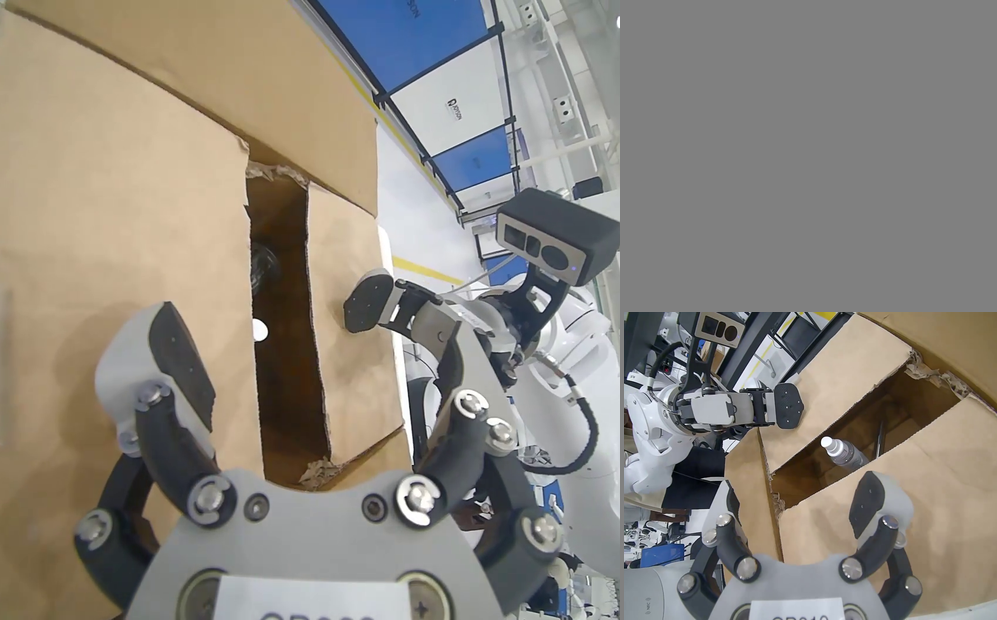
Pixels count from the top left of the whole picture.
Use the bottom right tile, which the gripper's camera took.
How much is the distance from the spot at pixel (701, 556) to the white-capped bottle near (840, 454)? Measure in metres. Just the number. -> 0.177
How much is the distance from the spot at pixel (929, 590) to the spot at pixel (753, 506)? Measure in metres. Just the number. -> 0.217
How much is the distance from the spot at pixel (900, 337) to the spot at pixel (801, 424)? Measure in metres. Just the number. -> 0.149
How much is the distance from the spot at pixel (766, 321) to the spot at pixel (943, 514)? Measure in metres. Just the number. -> 0.627
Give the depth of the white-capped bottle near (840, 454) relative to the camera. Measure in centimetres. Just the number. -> 20.0
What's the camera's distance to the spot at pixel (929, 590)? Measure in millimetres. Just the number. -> 88
